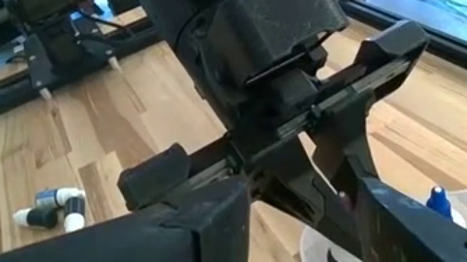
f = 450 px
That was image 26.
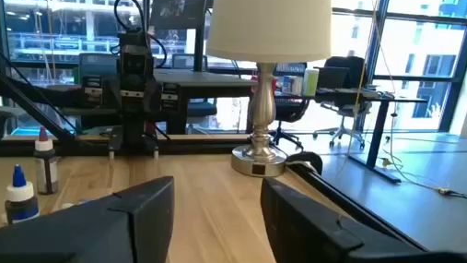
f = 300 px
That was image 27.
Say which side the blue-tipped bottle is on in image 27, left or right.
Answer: Left
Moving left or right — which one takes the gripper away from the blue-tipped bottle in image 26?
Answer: Left
